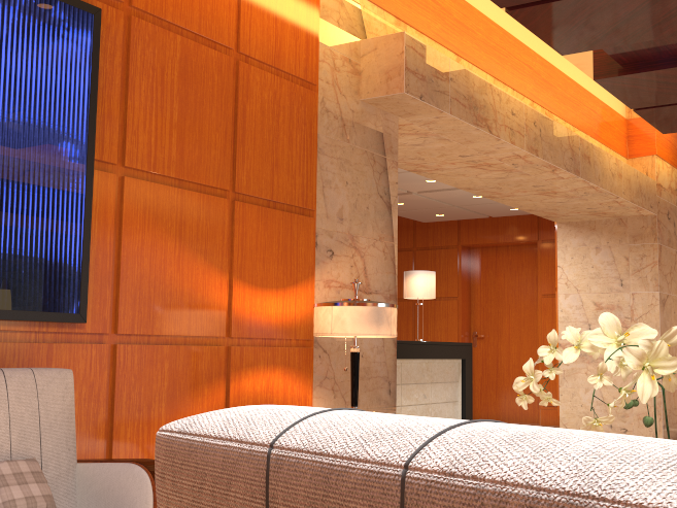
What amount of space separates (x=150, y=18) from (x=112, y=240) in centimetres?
117

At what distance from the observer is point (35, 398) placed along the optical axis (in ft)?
11.8

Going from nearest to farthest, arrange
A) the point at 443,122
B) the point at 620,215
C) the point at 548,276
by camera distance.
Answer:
the point at 443,122
the point at 620,215
the point at 548,276

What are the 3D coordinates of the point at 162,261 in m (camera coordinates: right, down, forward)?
(-0.88, 0.04, 4.59)

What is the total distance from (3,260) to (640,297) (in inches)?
352

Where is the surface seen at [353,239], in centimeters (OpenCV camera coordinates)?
(10, -10, 611)

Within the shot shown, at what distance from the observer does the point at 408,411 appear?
382 inches

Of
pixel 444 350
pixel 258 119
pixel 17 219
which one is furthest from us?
pixel 444 350

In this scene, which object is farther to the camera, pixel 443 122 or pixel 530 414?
pixel 530 414

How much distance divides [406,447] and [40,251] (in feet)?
11.9

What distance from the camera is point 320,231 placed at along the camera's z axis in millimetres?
5802

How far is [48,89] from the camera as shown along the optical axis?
158 inches

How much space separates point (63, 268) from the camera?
4.03 meters

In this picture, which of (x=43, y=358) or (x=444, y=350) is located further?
(x=444, y=350)

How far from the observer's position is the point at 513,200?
1018 cm

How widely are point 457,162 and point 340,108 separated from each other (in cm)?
240

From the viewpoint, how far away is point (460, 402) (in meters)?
10.6

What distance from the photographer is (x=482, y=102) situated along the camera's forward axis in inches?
278

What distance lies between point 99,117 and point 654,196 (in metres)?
8.40

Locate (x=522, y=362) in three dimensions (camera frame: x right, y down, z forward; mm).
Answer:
(2782, 1631, 13680)

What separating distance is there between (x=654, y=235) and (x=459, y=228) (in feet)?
12.0

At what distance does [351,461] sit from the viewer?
0.57 metres

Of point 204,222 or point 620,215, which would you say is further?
point 620,215
